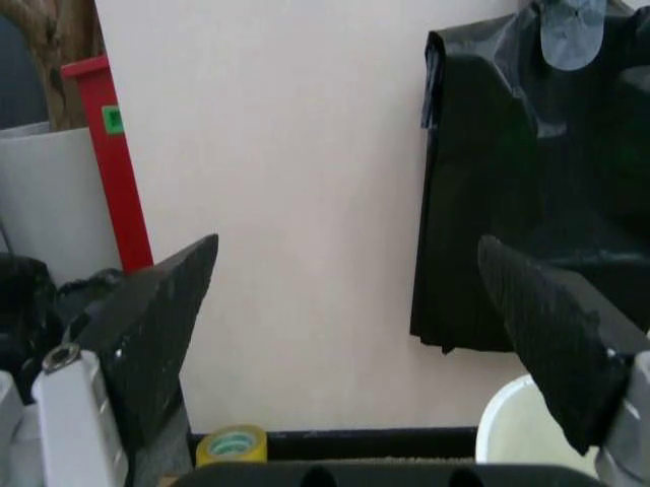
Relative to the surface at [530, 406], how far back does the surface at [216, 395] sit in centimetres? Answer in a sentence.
The difference in camera distance, the surface at [216, 395] minus the surface at [530, 406], is 23.7 cm.
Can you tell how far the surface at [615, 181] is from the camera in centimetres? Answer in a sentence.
In camera coordinates, the surface at [615, 181] has a depth of 40.1 cm.
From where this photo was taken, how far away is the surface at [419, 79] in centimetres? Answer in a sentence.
The depth of the surface at [419, 79] is 44.9 cm.
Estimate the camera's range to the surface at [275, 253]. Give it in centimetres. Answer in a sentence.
The range from the camera to the surface at [275, 253] is 53.4 cm.
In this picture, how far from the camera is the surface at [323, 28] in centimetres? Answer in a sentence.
The distance between the lens and the surface at [323, 28] is 43.8 cm.
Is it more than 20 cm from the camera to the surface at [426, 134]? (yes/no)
Yes.
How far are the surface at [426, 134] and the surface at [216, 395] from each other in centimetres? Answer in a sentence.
The 3D distance between the surface at [426, 134] and the surface at [216, 395] comes to 50.4 cm.
